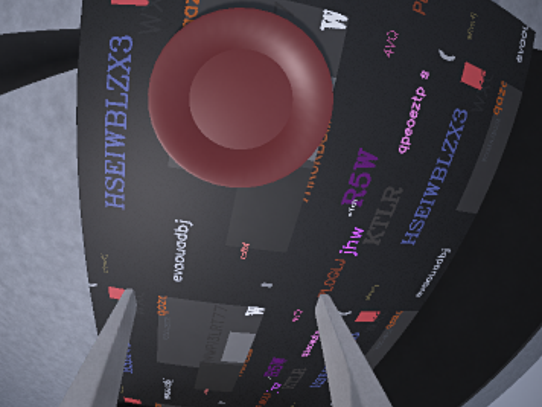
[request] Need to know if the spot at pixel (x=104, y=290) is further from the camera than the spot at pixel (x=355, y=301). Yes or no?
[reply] no
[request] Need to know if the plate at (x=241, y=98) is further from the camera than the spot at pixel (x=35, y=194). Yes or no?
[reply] no
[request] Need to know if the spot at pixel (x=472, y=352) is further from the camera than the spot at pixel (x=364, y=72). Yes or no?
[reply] yes
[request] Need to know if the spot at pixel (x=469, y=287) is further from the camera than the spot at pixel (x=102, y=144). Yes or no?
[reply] yes
